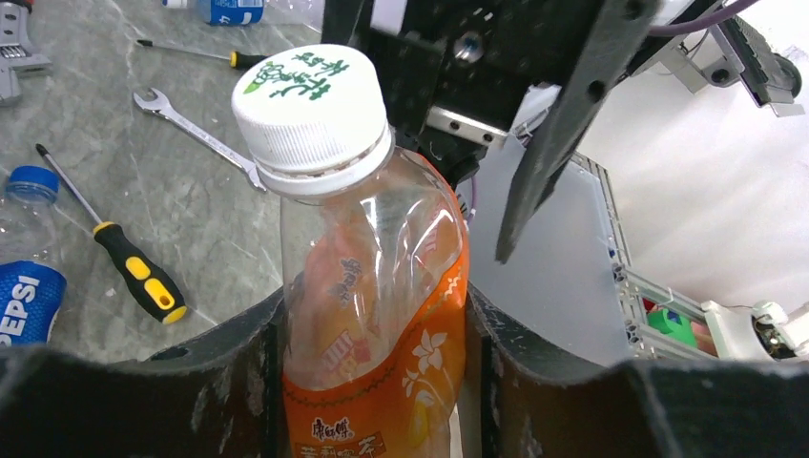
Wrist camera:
- From the wrist camera, does the blue cap seen at (29, 174) show up left or right of the gripper?
= left
- From the wrist camera, does the screwdriver shaft seen at (40, 148) show up left or right of the gripper?
= left
- What is the depth value of the screwdriver shaft seen at (40, 148) (millimetres)? Digits only.
= 359
- would 400 millimetres of forward travel leave the gripper short of the blue cap seen at (29, 174)
Write 1 for yes and 0 for no.
= 0
